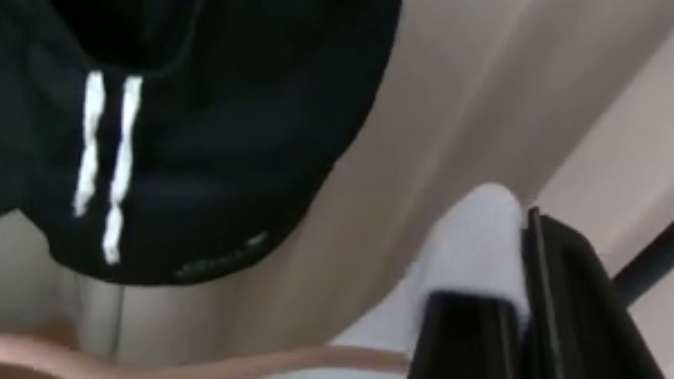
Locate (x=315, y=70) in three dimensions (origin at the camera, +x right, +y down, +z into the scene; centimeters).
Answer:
(-1.3, -8.6, 56.3)

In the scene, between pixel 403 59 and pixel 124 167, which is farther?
pixel 403 59

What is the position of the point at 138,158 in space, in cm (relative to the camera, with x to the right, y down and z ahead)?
(-13.2, -2.0, 52.9)

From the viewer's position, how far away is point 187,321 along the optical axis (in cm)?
118.9

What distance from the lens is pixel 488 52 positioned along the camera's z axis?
2.282ft

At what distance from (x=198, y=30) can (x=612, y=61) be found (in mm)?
334

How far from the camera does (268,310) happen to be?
40.48 inches

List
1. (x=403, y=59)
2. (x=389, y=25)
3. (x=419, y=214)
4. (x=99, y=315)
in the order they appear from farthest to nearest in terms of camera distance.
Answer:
(x=99, y=315), (x=419, y=214), (x=403, y=59), (x=389, y=25)

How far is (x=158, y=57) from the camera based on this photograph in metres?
0.495

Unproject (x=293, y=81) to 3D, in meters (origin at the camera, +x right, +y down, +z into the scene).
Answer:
(-0.030, -0.078, 0.566)

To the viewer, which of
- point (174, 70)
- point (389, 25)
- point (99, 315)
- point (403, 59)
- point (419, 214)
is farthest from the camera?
point (99, 315)

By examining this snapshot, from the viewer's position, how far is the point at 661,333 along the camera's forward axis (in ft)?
2.464

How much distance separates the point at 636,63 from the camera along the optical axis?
1.911ft

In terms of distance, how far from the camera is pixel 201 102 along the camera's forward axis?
533mm

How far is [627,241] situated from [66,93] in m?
0.540

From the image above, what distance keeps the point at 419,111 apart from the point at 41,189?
365 millimetres

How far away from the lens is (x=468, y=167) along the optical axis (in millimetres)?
780

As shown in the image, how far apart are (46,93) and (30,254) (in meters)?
0.816

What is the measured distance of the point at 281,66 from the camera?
0.547 metres

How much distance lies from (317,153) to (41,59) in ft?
0.793

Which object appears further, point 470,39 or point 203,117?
point 470,39

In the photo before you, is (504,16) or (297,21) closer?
(297,21)

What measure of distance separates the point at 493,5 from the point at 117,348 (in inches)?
35.05
